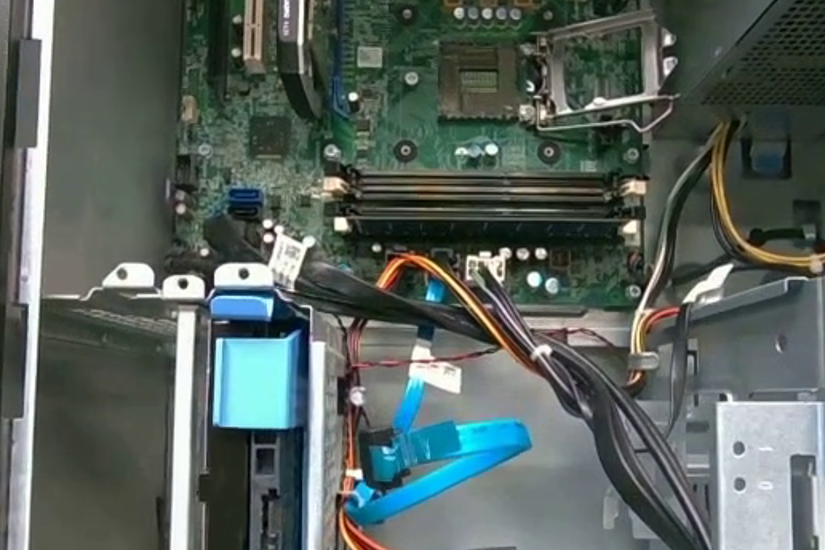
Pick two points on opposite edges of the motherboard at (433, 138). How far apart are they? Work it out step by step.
Physical size ≈ 24.2 cm
Edge pixels: (181, 136), (644, 141)
Size in the image = √((644 - 181)² + (141 - 136)²) = 463 px
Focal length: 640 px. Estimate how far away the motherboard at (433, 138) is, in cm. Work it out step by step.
Distance from the camera = focal length × physical size / size in the image = 640 × 24.2 / 463 = 33.5 cm
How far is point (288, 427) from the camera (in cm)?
18.4
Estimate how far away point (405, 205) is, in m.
0.323
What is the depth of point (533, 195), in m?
0.320
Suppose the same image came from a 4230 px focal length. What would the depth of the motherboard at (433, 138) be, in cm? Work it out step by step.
Distance from the camera = focal length × physical size / size in the image = 4230 × 24.2 / 463 = 221.1 cm
